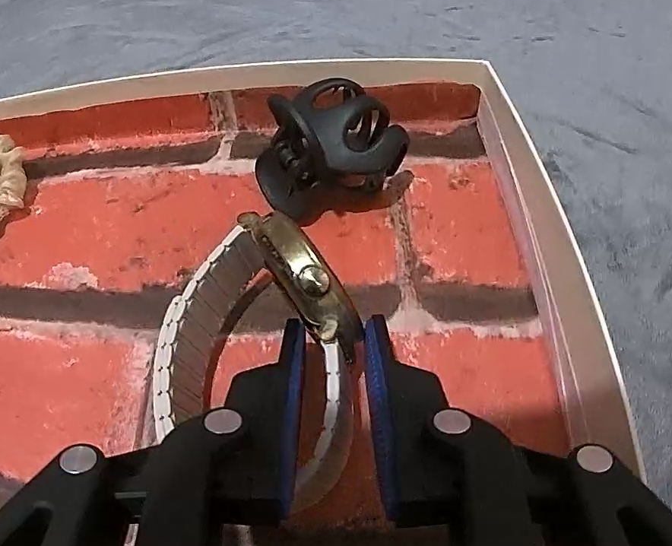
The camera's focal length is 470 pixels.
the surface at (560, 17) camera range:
29 centimetres
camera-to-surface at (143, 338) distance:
15 centimetres
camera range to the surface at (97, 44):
29 centimetres
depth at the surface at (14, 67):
28 centimetres
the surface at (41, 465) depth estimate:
12 centimetres
